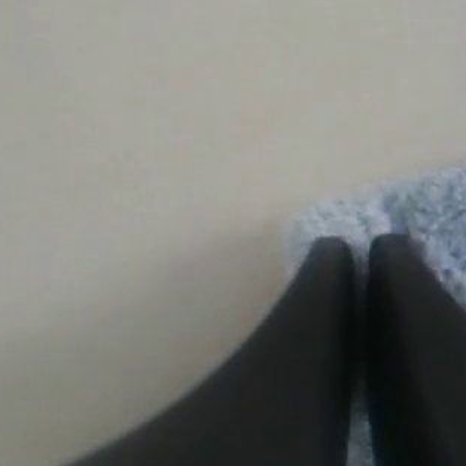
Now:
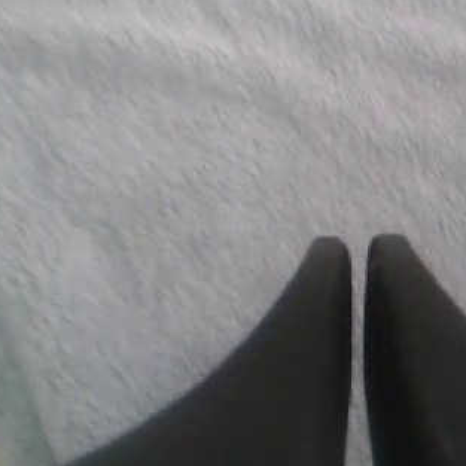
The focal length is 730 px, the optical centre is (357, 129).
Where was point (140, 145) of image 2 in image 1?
out of view
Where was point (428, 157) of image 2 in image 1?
out of view
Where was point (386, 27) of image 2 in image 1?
out of view
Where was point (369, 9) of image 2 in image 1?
out of view
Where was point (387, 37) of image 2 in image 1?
out of view
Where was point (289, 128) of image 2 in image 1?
out of view
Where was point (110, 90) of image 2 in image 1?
out of view
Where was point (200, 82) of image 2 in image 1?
out of view
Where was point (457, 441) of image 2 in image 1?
on the gripper
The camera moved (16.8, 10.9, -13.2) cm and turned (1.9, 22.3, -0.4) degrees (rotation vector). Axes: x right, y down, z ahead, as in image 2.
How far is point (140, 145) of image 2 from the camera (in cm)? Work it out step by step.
Same point in image 1: out of view, so can't triangulate
Depth ≈ 25.4 cm
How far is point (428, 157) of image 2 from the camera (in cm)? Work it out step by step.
Same point in image 1: out of view, so can't triangulate
Depth ≈ 27.9 cm
